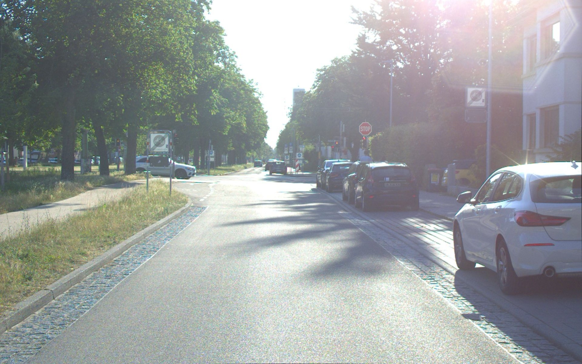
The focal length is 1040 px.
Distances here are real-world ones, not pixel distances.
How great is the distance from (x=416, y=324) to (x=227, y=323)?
1.77 m

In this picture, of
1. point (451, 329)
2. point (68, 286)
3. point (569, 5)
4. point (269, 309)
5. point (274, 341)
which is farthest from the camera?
point (569, 5)

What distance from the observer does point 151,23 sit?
142ft

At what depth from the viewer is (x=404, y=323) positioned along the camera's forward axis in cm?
964

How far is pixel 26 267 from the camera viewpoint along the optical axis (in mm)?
11922

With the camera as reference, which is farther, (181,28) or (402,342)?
(181,28)

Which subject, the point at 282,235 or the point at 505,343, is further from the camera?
the point at 282,235

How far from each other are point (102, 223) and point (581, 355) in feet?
41.2

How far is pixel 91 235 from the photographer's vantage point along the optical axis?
17533mm

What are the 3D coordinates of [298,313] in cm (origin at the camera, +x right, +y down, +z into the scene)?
(9, 130, 1009)

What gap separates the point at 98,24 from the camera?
122ft

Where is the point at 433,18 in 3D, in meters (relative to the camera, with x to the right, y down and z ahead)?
(8.97, -9.90, 64.61)

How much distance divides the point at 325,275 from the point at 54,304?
3.82 metres

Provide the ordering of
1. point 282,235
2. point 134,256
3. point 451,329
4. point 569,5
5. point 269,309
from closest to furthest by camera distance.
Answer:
point 451,329 < point 269,309 < point 134,256 < point 282,235 < point 569,5

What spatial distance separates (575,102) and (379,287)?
74.5 ft

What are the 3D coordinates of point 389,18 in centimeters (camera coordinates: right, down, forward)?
(639, -1008, 6596)

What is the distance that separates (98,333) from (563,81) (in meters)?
28.0

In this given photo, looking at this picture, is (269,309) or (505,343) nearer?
(505,343)

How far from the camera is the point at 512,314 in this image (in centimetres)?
1047

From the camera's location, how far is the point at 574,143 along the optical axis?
32636 millimetres

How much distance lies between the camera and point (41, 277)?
12.0m

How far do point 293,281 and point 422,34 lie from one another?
175ft

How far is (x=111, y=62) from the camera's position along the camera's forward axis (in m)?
38.1
